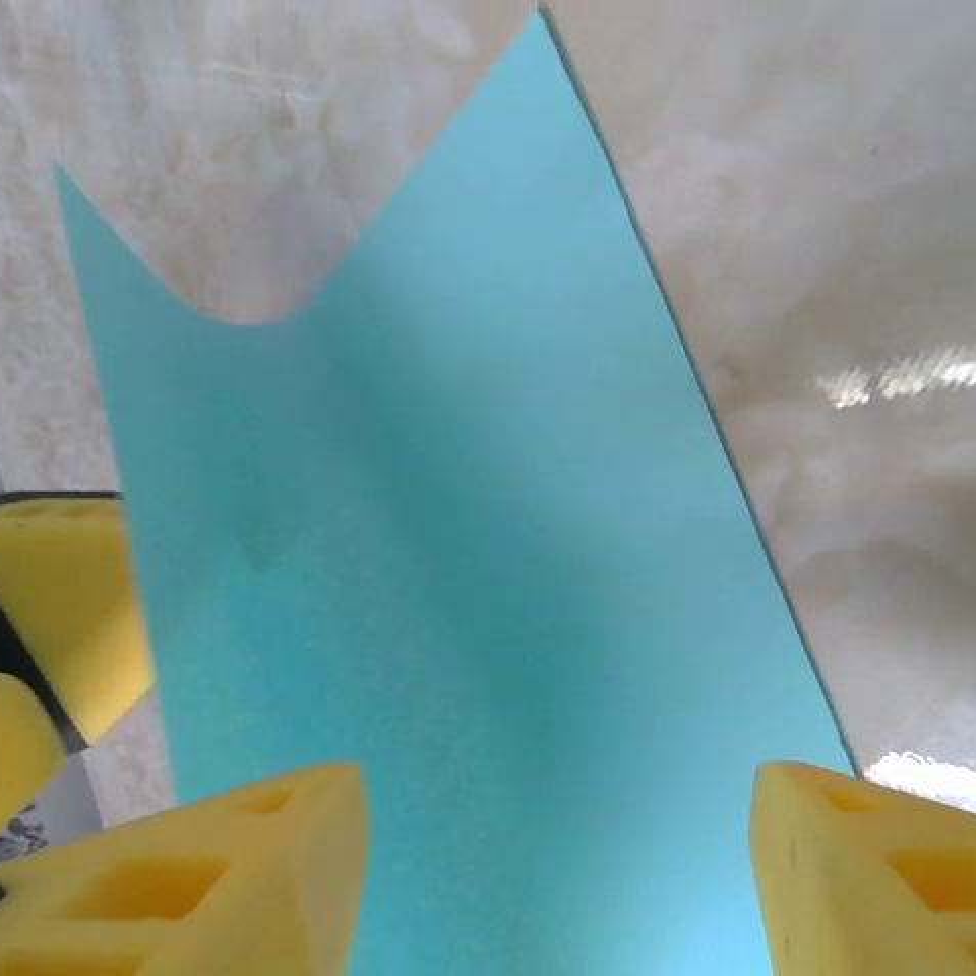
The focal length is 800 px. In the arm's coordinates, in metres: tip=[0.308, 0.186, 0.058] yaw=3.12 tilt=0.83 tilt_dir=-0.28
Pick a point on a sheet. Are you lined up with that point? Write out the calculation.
Sheet: at (452, 570)
Where the gripper would land if it went straight down: (785, 663)
Offset right in the image ≈ -0.085 m
Offset up in the image ≈ -0.006 m, ignoring height (the point only appears above the landing spot because of the viewpoint)
Image right, in the arm's axes = (cos(yaw), sin(yaw)) = (cos(3.12), sin(3.12)) = (-1.000, 0.022)
Image up, in the arm's axes = (-sin(yaw), cos(yaw)) = (-0.022, -1.000)
Move = offset right * image right + offset up * image up = -0.085 * (-1.000, 0.022) + (-0.006) * (-0.022, -1.000) = (0.085, 0.004) m
Goal = tip + move = (0.308, 0.186) + (0.085, 0.004) = (0.393, 0.190) m
Length of the move = sqrt(0.085^2 + 0.004^2) = 0.085 m
Lined up (within 0.02 m)? 0.085 >= 0.02, so no
